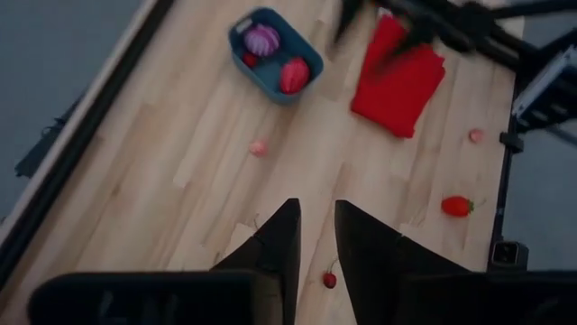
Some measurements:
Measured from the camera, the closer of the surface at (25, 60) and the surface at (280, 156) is the surface at (280, 156).
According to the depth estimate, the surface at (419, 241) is 52.8 cm from the camera.
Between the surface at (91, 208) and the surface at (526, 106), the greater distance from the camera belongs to the surface at (526, 106).
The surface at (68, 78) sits 124.5 cm from the camera.
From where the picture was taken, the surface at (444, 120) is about 60.0 cm away.
